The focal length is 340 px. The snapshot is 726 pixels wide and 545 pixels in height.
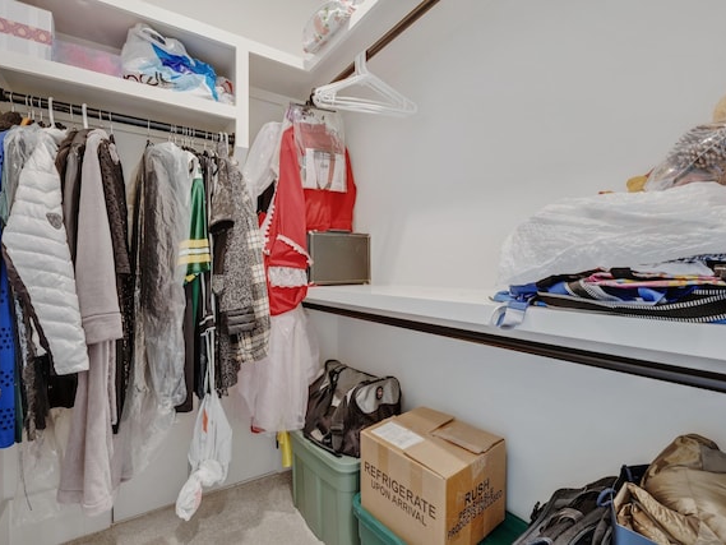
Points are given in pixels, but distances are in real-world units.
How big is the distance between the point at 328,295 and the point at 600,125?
3.39ft

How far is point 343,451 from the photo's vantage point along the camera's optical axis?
53.6 inches

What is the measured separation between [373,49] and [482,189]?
0.65 m

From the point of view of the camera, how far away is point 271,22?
1774mm

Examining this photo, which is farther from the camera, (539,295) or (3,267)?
(3,267)

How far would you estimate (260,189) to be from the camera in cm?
149

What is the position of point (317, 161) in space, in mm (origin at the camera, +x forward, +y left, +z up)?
(1595, 220, 521)

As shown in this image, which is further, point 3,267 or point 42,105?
point 42,105

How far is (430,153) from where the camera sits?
1420 mm

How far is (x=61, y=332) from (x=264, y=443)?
1310mm

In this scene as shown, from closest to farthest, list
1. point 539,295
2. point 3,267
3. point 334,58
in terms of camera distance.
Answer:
point 539,295
point 3,267
point 334,58

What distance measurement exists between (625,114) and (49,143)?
158 cm

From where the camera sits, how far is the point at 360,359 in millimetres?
1822

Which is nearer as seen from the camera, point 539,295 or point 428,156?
point 539,295

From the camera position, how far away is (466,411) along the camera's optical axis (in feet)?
4.32

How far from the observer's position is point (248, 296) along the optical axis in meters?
1.20

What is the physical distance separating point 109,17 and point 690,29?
68.6 inches

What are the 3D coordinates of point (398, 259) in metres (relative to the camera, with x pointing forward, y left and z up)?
(1.58, -0.16, 0.06)

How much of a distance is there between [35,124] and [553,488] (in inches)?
76.6

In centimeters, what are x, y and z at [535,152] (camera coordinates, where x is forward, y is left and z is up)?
(109, -54, 38)

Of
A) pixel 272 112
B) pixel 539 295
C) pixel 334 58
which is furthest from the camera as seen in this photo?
pixel 272 112

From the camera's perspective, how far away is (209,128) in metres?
1.46

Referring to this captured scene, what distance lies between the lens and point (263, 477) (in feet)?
6.03
